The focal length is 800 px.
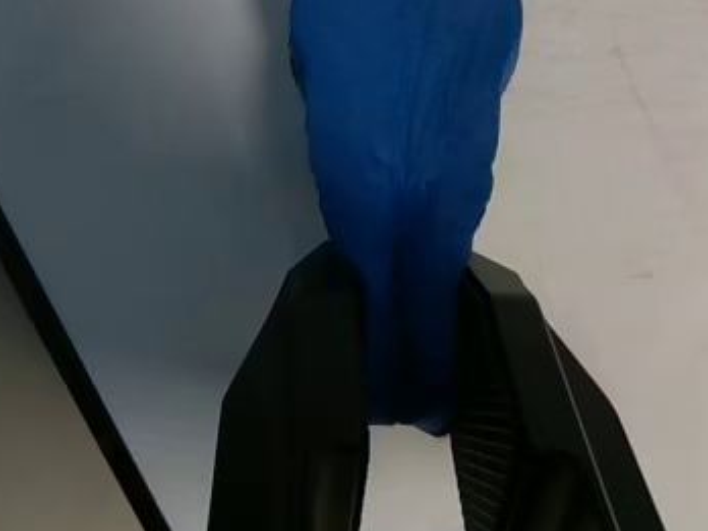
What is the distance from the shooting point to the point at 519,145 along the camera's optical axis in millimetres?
151

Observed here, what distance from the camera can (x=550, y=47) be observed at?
145 mm

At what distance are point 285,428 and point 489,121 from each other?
0.196 feet

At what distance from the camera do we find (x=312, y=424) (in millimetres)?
87

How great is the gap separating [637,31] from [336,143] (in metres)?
0.07

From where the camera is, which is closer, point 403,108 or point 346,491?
point 346,491

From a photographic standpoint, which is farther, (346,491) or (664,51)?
(664,51)

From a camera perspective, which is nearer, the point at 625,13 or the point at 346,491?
the point at 346,491

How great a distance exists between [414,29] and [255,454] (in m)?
0.07

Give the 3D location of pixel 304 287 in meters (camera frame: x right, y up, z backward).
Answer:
(-0.007, -0.003, -0.109)

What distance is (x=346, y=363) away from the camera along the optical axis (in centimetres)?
9.5

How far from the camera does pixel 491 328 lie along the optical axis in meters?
0.10

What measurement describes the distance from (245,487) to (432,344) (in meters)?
0.05

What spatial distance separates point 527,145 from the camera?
15.1 cm

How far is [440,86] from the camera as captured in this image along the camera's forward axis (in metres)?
0.12

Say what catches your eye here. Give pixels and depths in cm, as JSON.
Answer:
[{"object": "eraser", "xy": [411, 131], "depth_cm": 12.0}]

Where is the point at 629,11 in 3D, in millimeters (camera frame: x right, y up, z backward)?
(51, 47, -143)

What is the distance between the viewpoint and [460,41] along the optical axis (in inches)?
4.85
